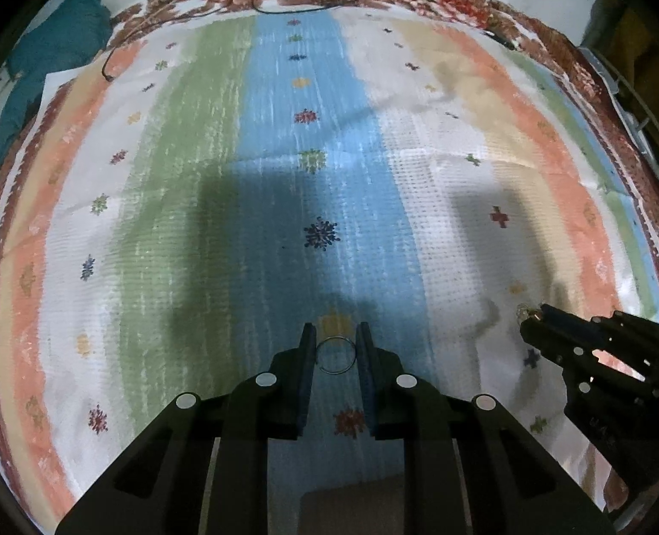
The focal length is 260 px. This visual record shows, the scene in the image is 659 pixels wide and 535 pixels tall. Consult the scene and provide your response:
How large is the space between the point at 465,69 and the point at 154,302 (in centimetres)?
44.6

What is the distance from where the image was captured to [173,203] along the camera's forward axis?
16.3 centimetres

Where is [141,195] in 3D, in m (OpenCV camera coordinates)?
(-0.150, -0.057, 0.163)

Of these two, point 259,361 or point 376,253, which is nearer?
point 259,361

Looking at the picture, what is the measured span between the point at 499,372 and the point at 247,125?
0.894ft

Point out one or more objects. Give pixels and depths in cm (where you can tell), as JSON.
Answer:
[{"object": "thin plain wire ring", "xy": [336, 356]}, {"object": "striped cloth", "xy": [195, 166], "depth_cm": 17.4}]

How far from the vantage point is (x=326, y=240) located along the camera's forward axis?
16.4cm

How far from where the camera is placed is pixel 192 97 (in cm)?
20.1

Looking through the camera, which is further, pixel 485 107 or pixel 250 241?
pixel 485 107

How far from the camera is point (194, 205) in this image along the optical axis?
0.537ft

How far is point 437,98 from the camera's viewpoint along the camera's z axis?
0.716 feet

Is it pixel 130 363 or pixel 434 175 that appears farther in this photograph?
pixel 434 175

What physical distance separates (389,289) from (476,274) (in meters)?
0.066

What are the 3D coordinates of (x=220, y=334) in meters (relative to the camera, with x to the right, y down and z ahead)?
(-0.064, 0.039, 0.140)

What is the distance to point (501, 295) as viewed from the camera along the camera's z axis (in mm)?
158

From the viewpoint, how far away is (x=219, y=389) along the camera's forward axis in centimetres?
13.0

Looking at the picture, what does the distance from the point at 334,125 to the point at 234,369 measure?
19.4 centimetres

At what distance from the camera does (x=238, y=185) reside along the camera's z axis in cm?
17.1
